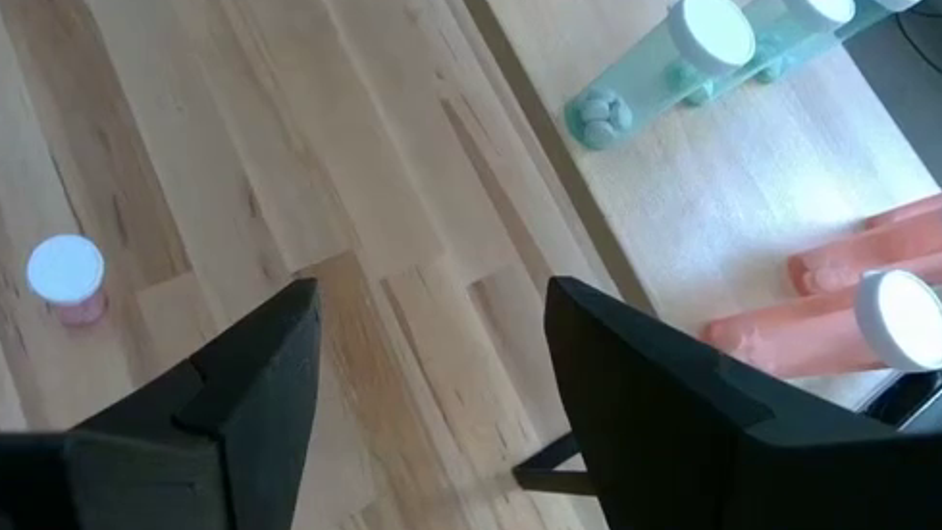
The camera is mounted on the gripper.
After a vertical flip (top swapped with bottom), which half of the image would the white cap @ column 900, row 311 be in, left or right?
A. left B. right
B
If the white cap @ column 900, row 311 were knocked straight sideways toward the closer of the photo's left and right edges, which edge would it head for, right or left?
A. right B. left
A
